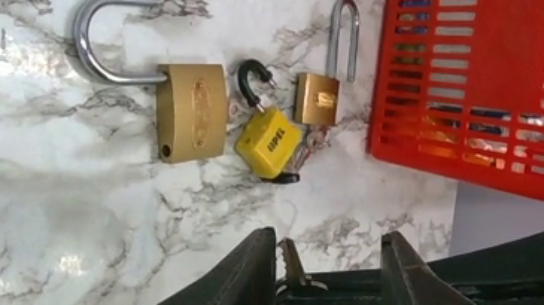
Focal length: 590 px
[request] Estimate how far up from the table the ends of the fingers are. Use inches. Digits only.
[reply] 9.2
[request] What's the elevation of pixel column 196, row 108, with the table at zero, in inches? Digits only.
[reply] 0.7
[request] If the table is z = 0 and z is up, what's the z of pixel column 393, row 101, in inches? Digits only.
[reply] 1.2
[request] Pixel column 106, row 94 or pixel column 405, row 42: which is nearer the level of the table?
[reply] pixel column 106, row 94
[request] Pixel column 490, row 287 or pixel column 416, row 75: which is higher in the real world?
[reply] pixel column 490, row 287
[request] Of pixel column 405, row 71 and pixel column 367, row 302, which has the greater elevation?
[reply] pixel column 367, row 302
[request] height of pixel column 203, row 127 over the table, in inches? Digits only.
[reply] 0.7
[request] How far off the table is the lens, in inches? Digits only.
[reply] 12.3
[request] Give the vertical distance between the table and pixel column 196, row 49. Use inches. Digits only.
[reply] 0.0
